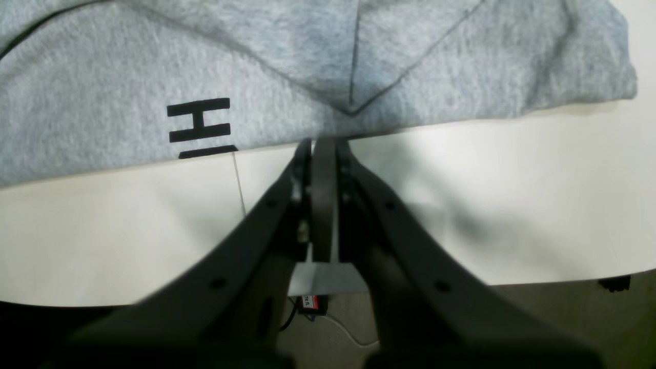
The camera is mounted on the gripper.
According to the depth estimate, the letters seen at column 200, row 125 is 0.14 m from the camera.
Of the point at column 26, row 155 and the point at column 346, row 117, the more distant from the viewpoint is the point at column 26, row 155.
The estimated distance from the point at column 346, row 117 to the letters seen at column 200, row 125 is 0.07 m.
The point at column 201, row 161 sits 0.14 m from the camera.
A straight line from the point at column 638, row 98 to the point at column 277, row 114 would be 0.15 m long.
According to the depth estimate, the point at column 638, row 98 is 0.11 m from the camera.
